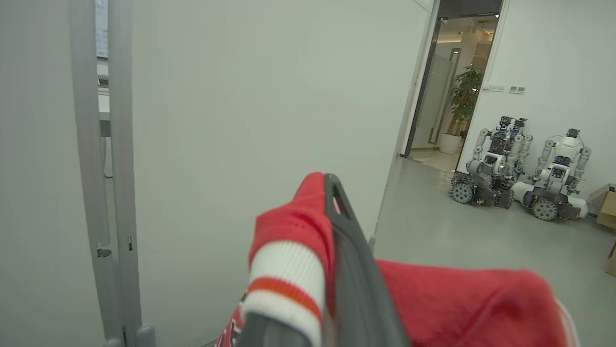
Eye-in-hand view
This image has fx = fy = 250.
- Quick one: the point at [299, 164] or the point at [481, 152], which is farther out from the camera?
= point at [481, 152]
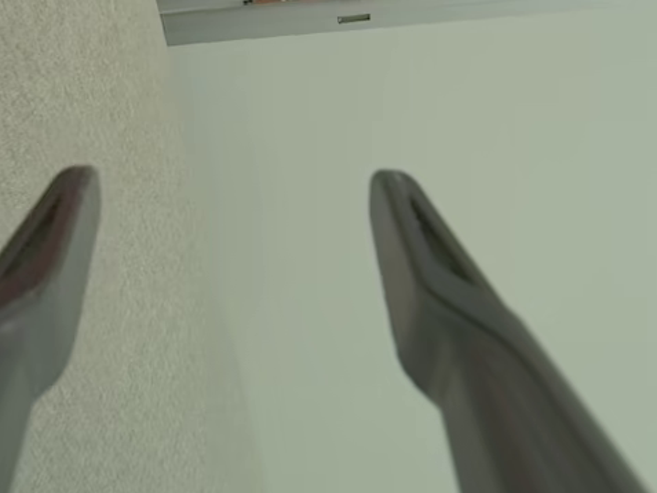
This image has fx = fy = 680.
- Quick one: the point at [653, 121] or the point at [113, 37], which is farther out from the camera?
= point at [653, 121]
